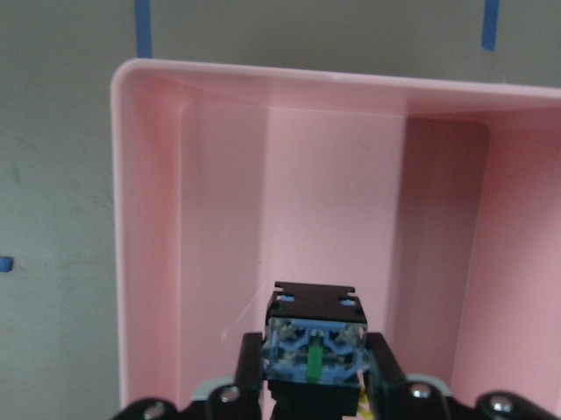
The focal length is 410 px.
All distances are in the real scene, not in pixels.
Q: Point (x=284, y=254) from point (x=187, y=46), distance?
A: Approx. 0.157m.
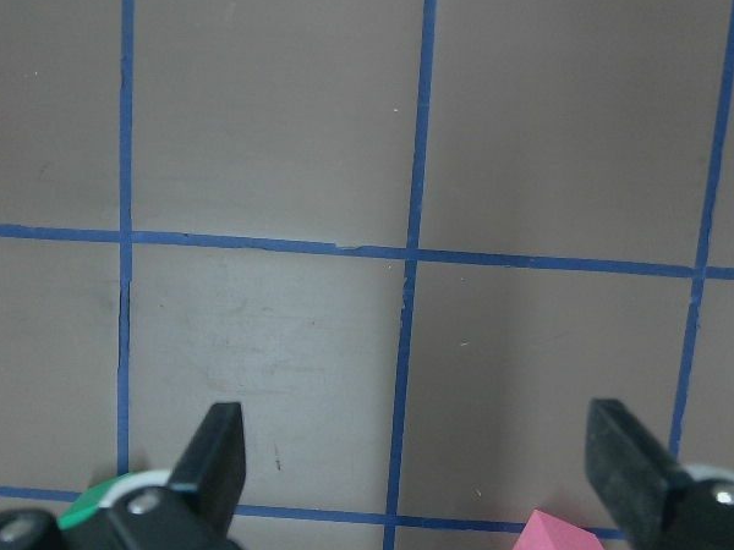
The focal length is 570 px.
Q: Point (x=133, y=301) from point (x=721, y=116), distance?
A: Approx. 0.505m.
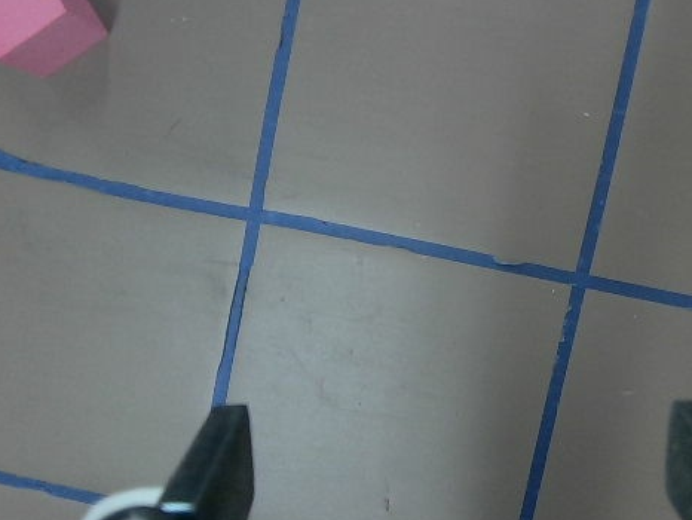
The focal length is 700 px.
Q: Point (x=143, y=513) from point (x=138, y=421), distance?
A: Approx. 0.455m.
